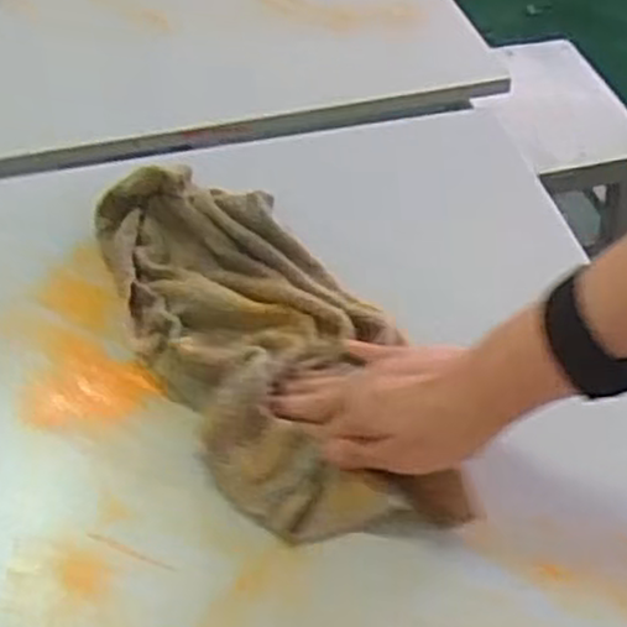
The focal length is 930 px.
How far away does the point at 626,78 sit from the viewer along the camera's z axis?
7.055ft

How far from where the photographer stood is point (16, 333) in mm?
648

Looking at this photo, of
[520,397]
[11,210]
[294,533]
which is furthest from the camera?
[11,210]

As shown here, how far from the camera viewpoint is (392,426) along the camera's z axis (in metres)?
0.488

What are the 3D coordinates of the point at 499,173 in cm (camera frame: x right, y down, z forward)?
(15.3, -11.5, 75.8)

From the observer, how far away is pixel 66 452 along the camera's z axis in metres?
0.570

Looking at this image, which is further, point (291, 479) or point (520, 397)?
point (291, 479)

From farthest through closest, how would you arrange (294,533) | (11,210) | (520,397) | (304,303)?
(11,210) > (304,303) > (294,533) > (520,397)

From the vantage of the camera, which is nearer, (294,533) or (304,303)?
(294,533)

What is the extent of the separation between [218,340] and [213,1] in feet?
1.706

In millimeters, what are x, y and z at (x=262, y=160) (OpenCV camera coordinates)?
(-41, -126, 765)

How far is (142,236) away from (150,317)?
79mm

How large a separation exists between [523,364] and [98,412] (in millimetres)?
276

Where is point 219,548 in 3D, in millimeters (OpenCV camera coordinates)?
(-52, 130, 516)

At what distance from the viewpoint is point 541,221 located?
0.735 m

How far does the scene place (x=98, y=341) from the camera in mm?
630

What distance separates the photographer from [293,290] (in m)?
0.628

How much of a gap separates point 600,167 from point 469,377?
846mm

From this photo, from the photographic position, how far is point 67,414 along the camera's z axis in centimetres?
58.9

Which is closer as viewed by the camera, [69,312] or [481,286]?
[69,312]

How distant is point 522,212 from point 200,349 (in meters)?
0.301

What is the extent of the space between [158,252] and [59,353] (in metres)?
0.102

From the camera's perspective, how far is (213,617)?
48.7 cm
